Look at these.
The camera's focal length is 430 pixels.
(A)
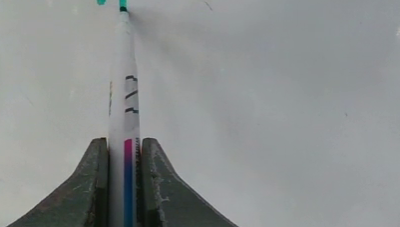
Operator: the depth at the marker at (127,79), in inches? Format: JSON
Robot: {"result_in": 6.0}
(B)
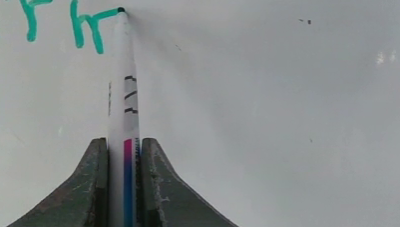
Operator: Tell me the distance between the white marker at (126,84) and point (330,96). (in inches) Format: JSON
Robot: {"result_in": 3.9}
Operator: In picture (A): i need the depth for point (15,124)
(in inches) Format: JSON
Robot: {"result_in": 9.6}
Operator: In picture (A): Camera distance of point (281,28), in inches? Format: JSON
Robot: {"result_in": 7.3}
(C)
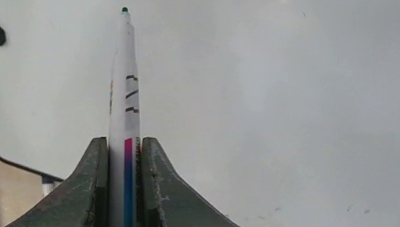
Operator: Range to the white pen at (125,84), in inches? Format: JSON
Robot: {"result_in": 5.9}
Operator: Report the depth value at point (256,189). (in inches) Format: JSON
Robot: {"result_in": 13.0}
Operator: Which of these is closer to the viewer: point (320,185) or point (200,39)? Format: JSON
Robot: {"result": "point (200,39)"}
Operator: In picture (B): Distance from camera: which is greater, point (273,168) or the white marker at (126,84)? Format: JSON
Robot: {"result": "point (273,168)"}
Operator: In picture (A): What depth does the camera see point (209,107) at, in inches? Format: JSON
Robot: {"result_in": 8.7}
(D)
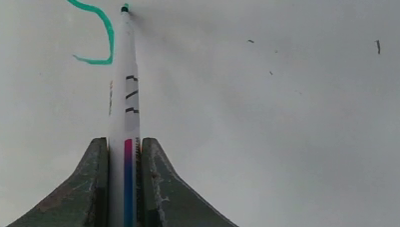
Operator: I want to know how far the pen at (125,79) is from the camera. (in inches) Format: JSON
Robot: {"result_in": 6.0}
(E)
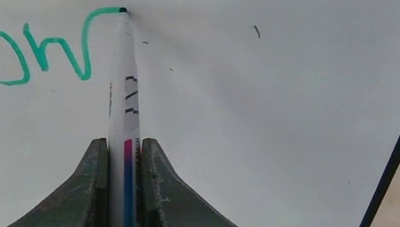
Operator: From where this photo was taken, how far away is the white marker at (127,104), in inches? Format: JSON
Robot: {"result_in": 5.8}
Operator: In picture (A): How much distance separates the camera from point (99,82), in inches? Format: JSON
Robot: {"result_in": 8.4}
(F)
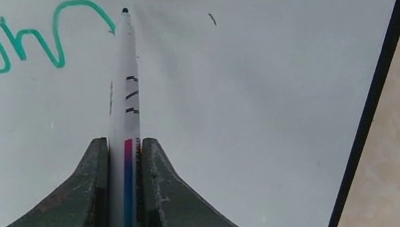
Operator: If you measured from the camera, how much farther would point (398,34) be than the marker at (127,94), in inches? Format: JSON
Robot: {"result_in": 1.8}
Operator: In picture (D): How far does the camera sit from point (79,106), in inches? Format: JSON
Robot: {"result_in": 8.8}
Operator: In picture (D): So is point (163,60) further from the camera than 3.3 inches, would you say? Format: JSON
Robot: {"result": true}
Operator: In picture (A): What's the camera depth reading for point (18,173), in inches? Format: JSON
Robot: {"result_in": 11.0}
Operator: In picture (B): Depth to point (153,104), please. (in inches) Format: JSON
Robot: {"result_in": 8.6}
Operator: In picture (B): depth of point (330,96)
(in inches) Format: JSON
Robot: {"result_in": 8.0}
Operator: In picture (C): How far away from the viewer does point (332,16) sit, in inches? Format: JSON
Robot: {"result_in": 9.3}
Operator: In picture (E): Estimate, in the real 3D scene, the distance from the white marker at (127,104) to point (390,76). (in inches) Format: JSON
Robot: {"result_in": 4.6}
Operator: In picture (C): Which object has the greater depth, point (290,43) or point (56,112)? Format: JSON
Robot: {"result": "point (56,112)"}
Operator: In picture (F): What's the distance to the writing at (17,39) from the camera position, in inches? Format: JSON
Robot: {"result_in": 8.0}
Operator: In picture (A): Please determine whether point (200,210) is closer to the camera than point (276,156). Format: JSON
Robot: {"result": true}
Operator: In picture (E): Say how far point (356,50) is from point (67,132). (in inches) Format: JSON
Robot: {"result_in": 5.7}
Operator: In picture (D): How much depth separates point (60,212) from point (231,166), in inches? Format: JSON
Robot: {"result_in": 6.2}
